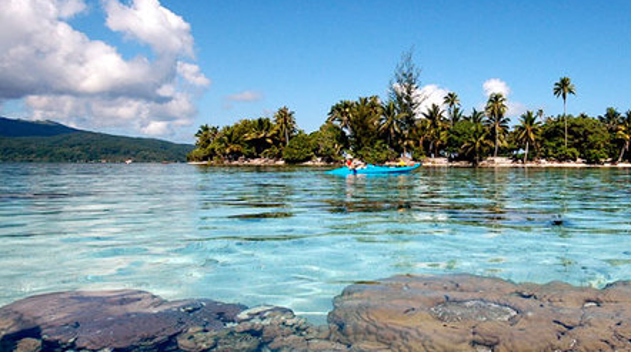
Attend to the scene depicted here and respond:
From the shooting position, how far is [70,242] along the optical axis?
11.2m

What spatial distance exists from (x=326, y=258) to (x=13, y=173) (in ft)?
198

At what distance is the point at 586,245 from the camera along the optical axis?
8.98 metres

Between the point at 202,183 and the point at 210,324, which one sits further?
the point at 202,183

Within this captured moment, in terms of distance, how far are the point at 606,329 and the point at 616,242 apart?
5.97 m

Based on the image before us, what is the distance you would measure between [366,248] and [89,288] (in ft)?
14.2

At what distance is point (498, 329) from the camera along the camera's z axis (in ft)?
14.6

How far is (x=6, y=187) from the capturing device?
32469mm

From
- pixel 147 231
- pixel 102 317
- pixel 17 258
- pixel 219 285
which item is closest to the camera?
pixel 102 317

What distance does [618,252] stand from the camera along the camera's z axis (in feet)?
26.9

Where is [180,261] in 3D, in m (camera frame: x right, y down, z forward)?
(-2.02, 1.40, 9.02)

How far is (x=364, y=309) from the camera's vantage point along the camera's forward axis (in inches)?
215

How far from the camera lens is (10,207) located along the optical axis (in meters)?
19.5

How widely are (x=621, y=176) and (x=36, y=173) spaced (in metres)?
58.2

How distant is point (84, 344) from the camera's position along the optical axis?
5073 mm

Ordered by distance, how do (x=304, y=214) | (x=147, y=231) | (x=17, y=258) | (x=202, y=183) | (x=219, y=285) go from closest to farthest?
1. (x=219, y=285)
2. (x=17, y=258)
3. (x=147, y=231)
4. (x=304, y=214)
5. (x=202, y=183)

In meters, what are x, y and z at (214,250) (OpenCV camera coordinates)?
(-1.67, 1.36, 9.95)

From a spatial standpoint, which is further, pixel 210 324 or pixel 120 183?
pixel 120 183

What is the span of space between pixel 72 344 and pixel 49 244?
21.6ft

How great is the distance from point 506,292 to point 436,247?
3.71 m

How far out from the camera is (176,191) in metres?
28.5

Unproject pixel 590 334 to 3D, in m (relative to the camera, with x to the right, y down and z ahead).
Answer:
(2.40, 1.40, 4.12)

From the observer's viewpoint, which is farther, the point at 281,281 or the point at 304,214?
the point at 304,214
